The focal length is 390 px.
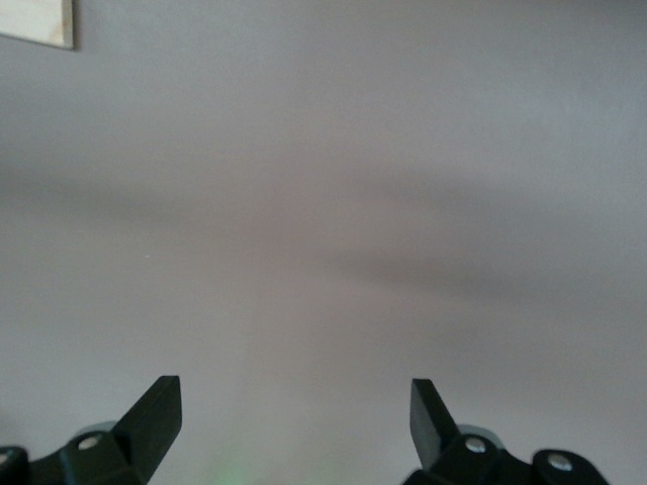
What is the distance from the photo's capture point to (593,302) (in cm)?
52.3

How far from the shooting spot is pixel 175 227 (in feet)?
1.565

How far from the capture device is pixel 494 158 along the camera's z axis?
450mm

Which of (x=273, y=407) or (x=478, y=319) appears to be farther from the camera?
(x=273, y=407)

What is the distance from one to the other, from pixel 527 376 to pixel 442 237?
10.39 inches

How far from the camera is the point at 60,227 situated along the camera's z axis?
0.475 meters

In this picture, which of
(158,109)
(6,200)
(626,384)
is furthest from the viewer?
(626,384)

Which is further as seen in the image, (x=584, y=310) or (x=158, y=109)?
(x=584, y=310)

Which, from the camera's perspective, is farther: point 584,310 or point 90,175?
point 584,310

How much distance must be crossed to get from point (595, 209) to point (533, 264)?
0.097 metres

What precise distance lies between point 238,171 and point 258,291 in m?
0.158

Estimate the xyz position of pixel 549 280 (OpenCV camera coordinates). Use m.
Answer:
(0.293, 0.048, 0.510)

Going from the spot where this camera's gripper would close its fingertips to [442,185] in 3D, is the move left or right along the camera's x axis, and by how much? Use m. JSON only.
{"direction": "right", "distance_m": 0.148}

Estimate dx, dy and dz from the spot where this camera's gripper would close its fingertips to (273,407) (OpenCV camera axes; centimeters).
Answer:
(-6.8, 18.5, 41.9)

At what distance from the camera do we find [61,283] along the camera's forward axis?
1.649ft

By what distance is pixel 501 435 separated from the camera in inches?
24.05

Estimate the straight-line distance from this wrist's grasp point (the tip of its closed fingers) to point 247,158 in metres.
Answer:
0.334

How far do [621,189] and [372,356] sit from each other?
375 millimetres

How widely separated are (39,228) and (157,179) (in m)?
0.165

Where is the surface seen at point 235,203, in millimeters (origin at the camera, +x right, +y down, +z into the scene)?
(-108, -48, 466)

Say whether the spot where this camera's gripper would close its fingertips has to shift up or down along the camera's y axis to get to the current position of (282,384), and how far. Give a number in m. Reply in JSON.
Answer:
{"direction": "down", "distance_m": 0.144}

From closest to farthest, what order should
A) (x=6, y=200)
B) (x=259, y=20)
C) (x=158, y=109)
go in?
1. (x=259, y=20)
2. (x=158, y=109)
3. (x=6, y=200)

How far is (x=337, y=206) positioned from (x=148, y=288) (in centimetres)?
26.8

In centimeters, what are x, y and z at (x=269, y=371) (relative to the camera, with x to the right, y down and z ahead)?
(-8.1, 18.2, 55.8)

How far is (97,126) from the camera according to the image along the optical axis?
0.432 metres

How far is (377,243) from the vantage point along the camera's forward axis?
0.488m

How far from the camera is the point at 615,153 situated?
0.449 m
